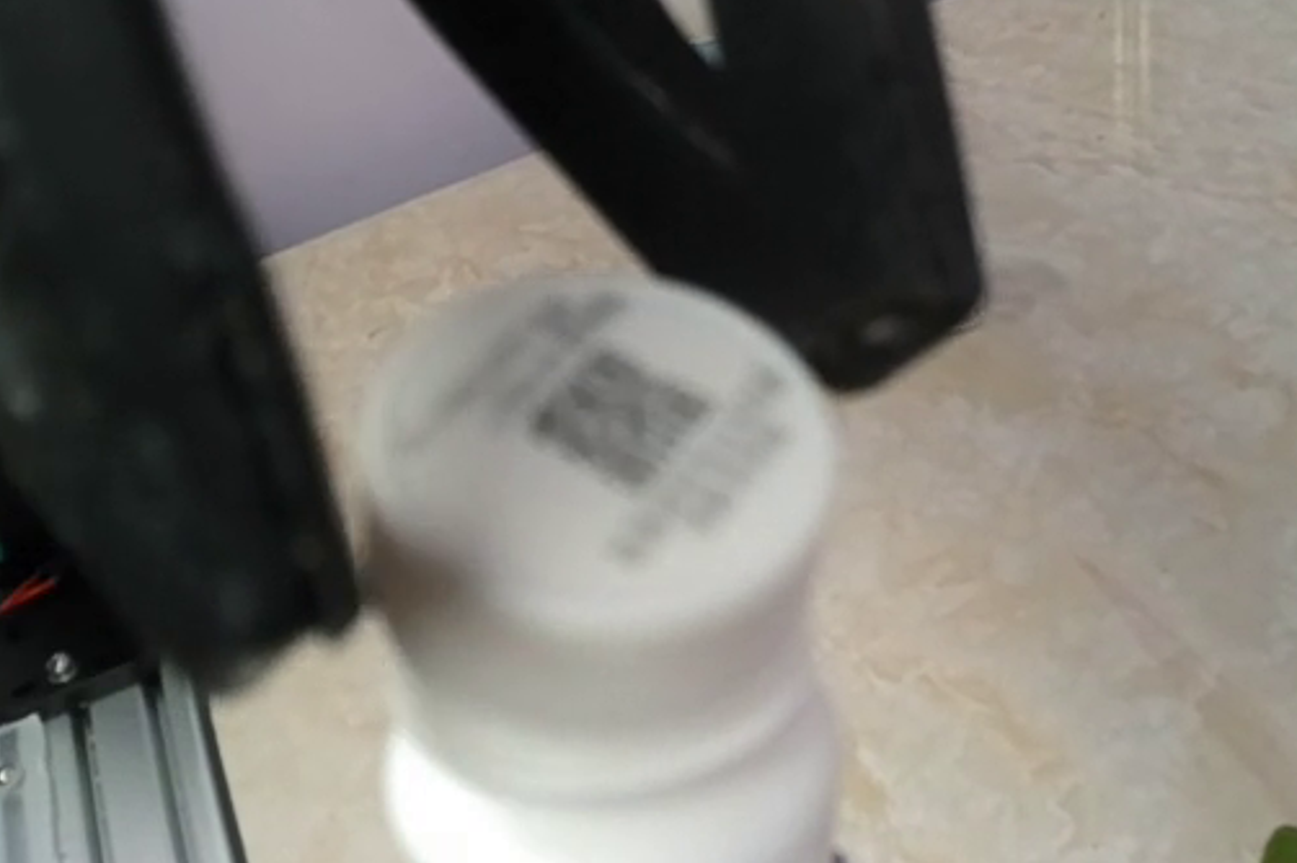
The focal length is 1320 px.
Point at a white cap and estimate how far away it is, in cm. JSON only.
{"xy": [600, 453], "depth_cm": 6.4}
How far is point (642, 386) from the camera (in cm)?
6.8
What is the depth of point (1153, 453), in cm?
47.2
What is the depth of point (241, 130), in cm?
72.5
